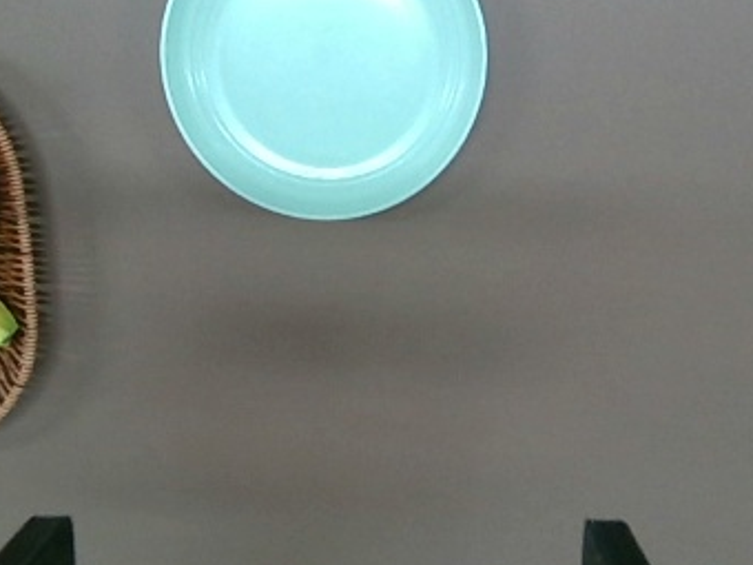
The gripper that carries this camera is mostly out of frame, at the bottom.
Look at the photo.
does the tool need to go right to center on the plate located at (322, 21) Answer: no
Would the plate located at (322, 21) remain out ahead of the end effector after it moves 20 centimetres forward? Answer: yes
